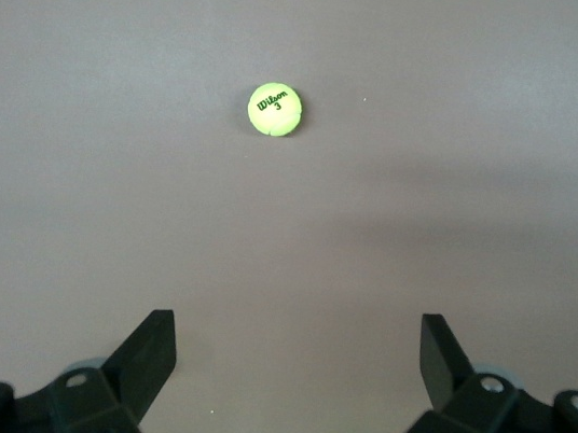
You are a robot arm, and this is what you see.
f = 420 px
move needed by the fingertips to reach the ball at (274,109), gripper frame
Give it in millimetres.
Answer: left by 53, up by 118, forward by 371
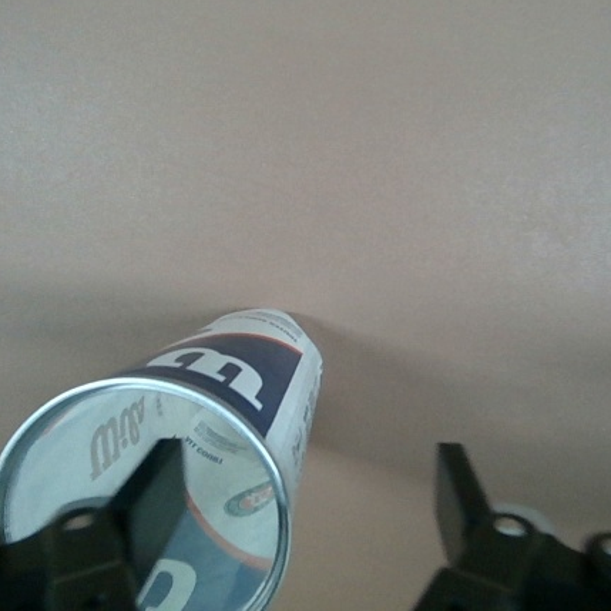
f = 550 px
move needed by the fingertips to reach the can at (231,390), gripper frame
Give it in millimetres.
Answer: left by 24, up by 27, forward by 5
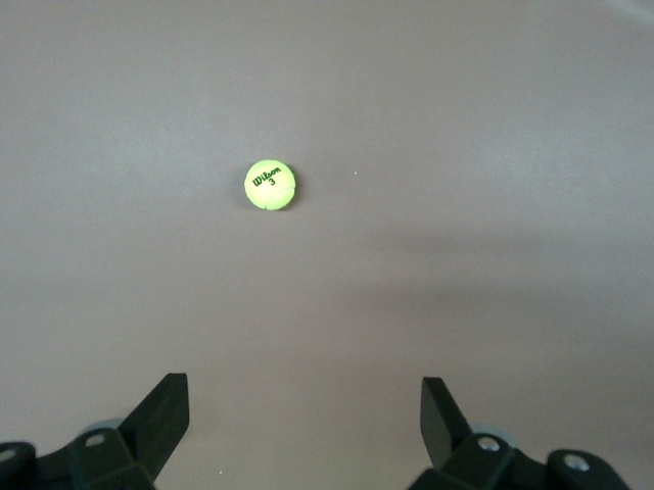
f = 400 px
move needed by the fingertips to reach the ball at (269,179), gripper frame
Give it in millimetres.
Answer: left by 71, up by 123, forward by 373
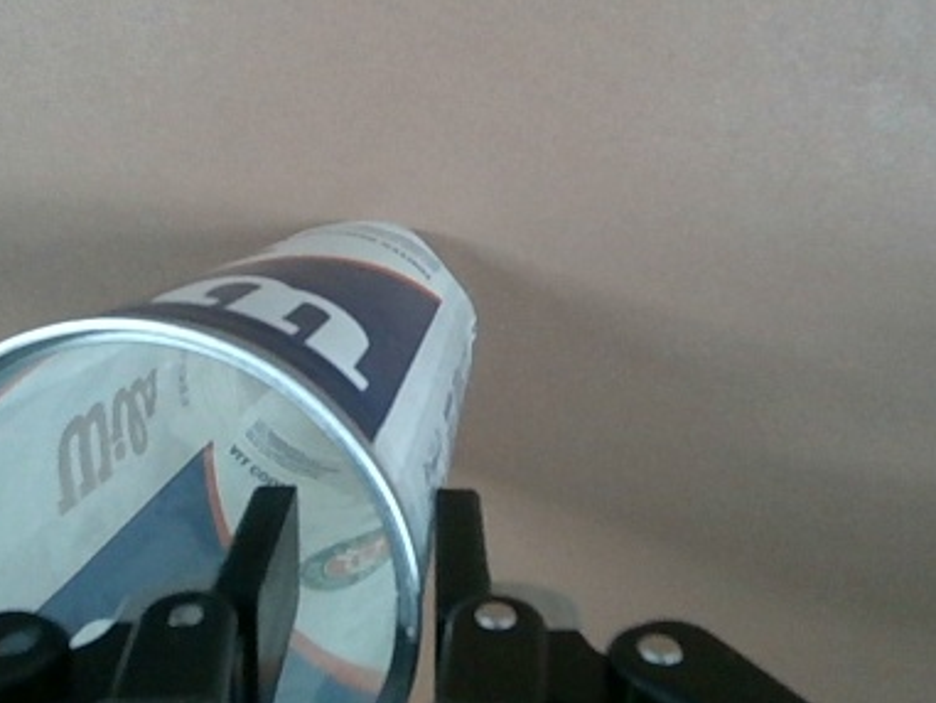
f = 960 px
move needed by the fingertips to reach the can at (74,475), gripper frame
Give it in millimetres.
Answer: left by 55, up by 14, forward by 15
